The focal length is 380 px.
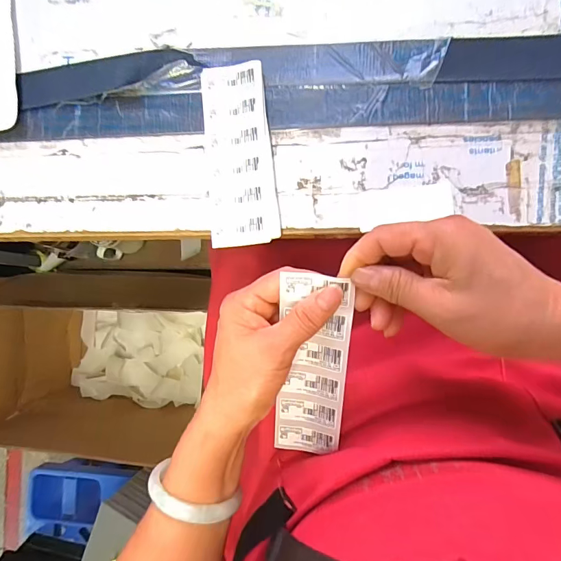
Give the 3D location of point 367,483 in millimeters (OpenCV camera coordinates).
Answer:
(60, 139, 264)

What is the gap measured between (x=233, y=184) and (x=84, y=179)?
0.149m

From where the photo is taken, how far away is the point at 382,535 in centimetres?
22.5

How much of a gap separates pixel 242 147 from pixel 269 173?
0.032 metres

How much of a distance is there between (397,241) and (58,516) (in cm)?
119.1

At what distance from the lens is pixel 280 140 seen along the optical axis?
1.115ft

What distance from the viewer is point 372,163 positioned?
0.329m

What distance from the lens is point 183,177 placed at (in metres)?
0.346

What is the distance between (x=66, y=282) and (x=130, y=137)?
2.164ft

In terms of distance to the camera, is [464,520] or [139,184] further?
[139,184]

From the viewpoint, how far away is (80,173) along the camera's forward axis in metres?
0.363

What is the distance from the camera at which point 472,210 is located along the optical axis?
316 mm

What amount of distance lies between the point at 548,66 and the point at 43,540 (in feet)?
4.324

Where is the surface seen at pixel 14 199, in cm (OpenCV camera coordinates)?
(-25.8, -7.8, 37.3)

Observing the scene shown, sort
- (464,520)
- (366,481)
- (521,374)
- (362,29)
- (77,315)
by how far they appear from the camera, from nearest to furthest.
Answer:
(464,520)
(366,481)
(521,374)
(362,29)
(77,315)

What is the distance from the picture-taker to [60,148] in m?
0.368

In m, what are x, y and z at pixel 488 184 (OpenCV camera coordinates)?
(0.171, -0.079, 0.316)

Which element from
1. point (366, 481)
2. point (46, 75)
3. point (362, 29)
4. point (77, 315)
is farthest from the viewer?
point (77, 315)

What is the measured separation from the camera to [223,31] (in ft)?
1.148

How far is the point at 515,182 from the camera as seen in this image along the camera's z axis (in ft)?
1.026

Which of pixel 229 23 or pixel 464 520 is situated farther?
pixel 229 23

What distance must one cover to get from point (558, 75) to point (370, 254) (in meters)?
0.235

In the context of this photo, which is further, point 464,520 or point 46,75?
point 46,75
